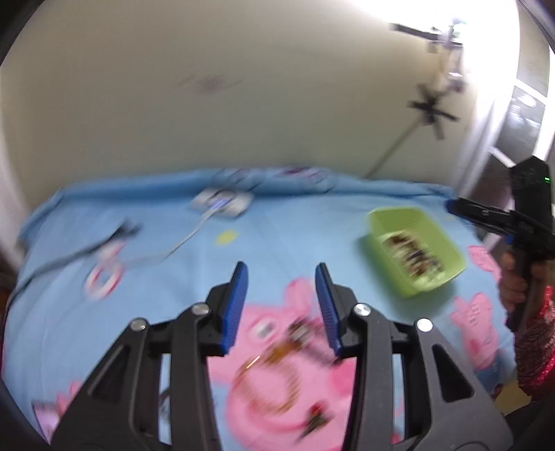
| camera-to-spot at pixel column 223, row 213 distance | 362 mm |
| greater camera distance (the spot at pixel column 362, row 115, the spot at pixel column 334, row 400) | the spot at pixel column 362, row 115 |
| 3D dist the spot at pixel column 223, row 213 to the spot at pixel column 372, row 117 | 356 mm |
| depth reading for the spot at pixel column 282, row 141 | 382 mm |
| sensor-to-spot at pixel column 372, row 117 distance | 382 mm |
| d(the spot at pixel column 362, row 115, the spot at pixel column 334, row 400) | 473 mm |
